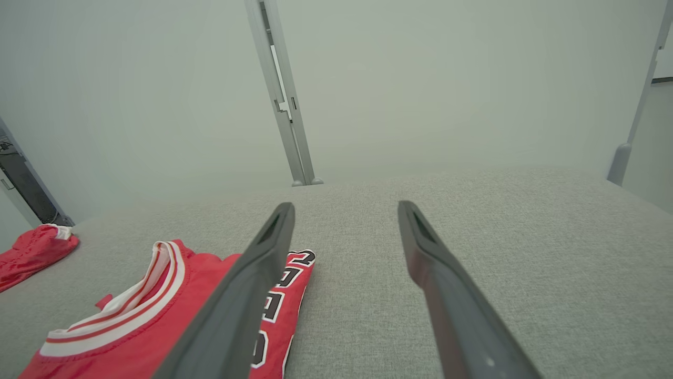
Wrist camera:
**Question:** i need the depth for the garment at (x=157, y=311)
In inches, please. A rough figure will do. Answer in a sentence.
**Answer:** The garment at (x=157, y=311) has a depth from the camera of 9 in.

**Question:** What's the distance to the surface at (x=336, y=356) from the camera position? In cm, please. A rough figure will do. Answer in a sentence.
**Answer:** The distance between the lens and the surface at (x=336, y=356) is 21 cm.

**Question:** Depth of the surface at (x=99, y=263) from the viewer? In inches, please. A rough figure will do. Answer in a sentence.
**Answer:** From the viewpoint of this photo, the surface at (x=99, y=263) is 15 in away.

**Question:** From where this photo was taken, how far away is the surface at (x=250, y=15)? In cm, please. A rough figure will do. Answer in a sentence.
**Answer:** The depth of the surface at (x=250, y=15) is 66 cm.

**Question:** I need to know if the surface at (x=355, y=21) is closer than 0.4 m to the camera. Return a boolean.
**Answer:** False

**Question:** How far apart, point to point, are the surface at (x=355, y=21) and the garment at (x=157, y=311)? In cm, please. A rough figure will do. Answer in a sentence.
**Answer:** The surface at (x=355, y=21) and the garment at (x=157, y=311) are 71 cm apart.

